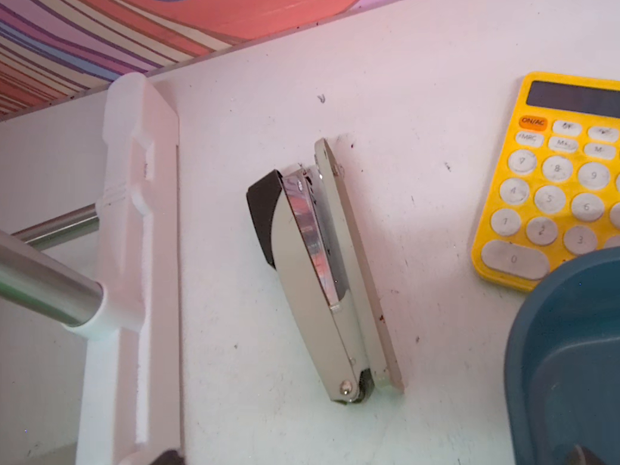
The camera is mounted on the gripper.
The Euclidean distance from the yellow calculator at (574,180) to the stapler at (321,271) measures 15.3 cm.
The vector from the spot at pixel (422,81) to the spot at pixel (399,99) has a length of 2.4 cm.
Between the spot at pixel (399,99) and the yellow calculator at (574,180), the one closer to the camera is the yellow calculator at (574,180).
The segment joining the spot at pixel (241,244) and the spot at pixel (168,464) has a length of 19.9 cm.
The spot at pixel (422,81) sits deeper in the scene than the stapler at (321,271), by 8.1 cm.
